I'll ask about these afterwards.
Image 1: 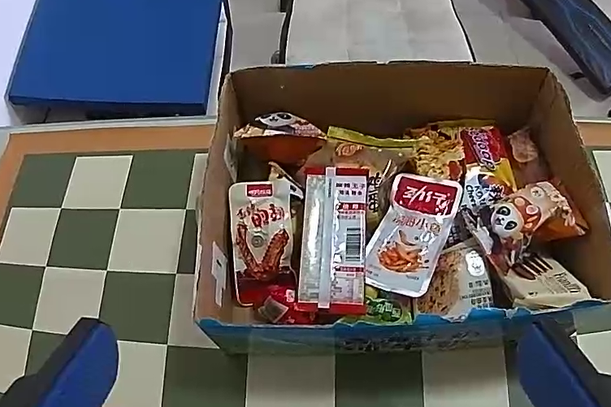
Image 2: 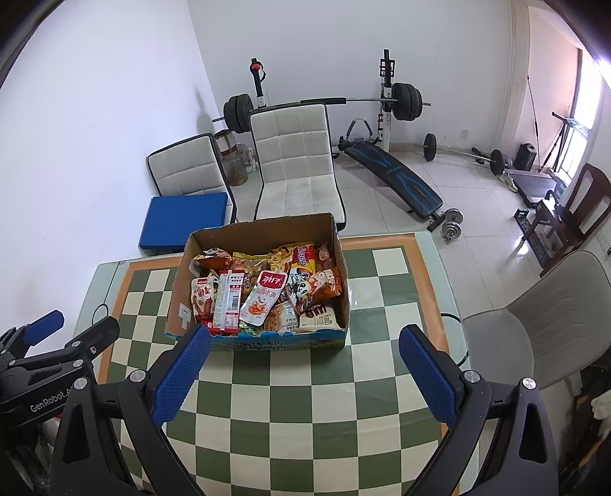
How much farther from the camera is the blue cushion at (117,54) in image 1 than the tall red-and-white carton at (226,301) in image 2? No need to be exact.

0.47 m

